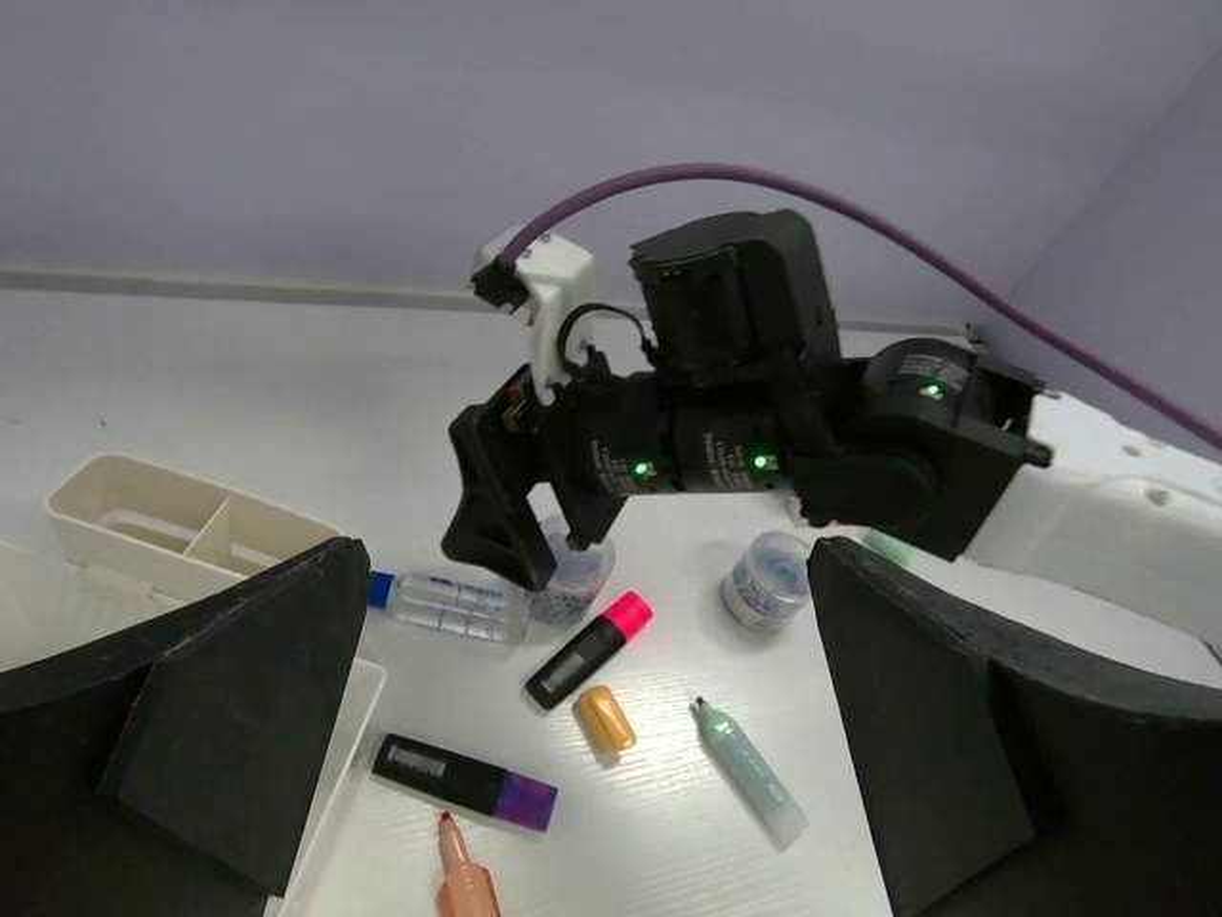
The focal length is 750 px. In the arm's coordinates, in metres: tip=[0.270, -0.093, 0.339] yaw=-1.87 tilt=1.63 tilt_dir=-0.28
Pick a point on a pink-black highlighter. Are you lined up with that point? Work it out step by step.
Pink-black highlighter: at (625, 619)
Where the gripper would land, going straight down: (423, 916)
Gap right in the picture ≈ 0.103 m
Gap up in the picture ≈ 0.180 m
Picture right, in the arm's axes = (cos(yaw), sin(yaw)) = (cos(-1.87), sin(-1.87)) = (-0.295, -0.956)
Picture up, in the arm's axes = (-sin(yaw), cos(yaw)) = (0.956, -0.295)
Move = gap right · picture right + gap up · picture up = 0.103 · (-0.295, -0.956) + 0.180 · (0.956, -0.295) = (0.142, -0.152) m
Goal = tip + move = (0.270, -0.093) + (0.142, -0.152) = (0.412, -0.245) m
Length of the move = √(0.142² + (-0.152)²) = 0.208 m
Lined up (within 0.02 m)? 0.208 ≥ 0.02, so no
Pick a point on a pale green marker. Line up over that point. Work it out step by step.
Pale green marker: at (739, 759)
Where the gripper would land, going straight down: (423, 916)
Gap right in the picture ≈ 0.183 m
Gap up in the picture ≈ 0.098 m
Picture right, in the arm's axes = (cos(yaw), sin(yaw)) = (cos(-1.87), sin(-1.87)) = (-0.295, -0.956)
Picture up, in the arm's axes = (-sin(yaw), cos(yaw)) = (0.956, -0.295)
Move = gap right · picture right + gap up · picture up = 0.183 · (-0.295, -0.956) + 0.098 · (0.956, -0.295) = (0.040, -0.204) m
Goal = tip + move = (0.270, -0.093) + (0.040, -0.204) = (0.310, -0.297) m
Length of the move = √(0.040² + (-0.204)²) = 0.208 m
Already lined up (within 0.02 m)? 0.208 ≥ 0.02, so no
